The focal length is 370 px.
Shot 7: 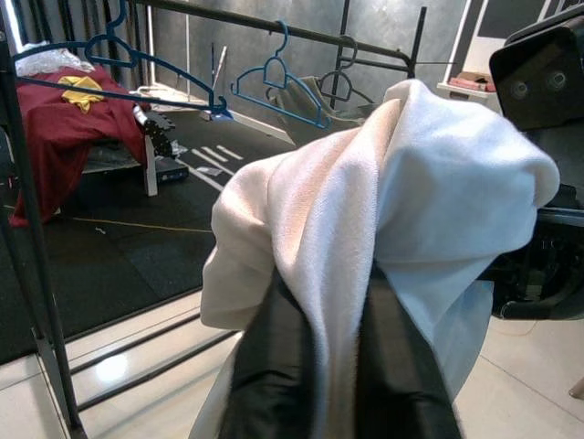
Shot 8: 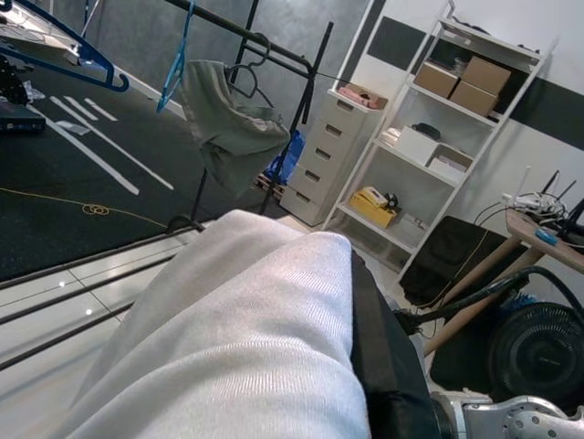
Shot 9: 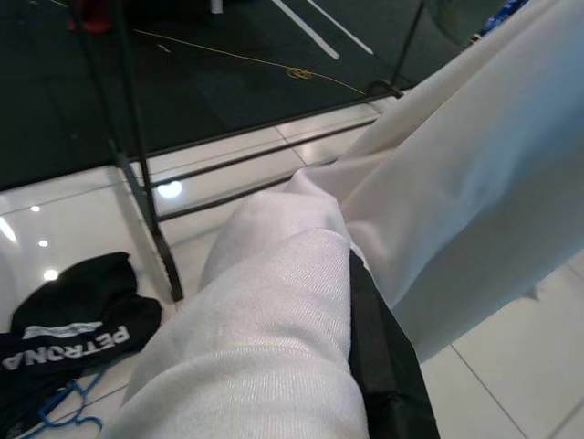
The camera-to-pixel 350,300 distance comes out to 7.8 centimeters.
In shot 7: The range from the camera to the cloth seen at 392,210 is 8.6 centimeters.
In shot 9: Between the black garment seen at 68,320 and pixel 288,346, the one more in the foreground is pixel 288,346.
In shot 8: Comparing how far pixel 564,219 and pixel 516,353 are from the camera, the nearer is pixel 516,353.
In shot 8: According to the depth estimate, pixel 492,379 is 114.0 centimeters from the camera.
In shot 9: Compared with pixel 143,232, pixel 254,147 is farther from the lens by 23.5 centimeters.
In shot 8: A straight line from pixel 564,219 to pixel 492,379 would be 66.5 centimeters long.
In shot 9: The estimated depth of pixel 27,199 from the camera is 91.7 centimeters.
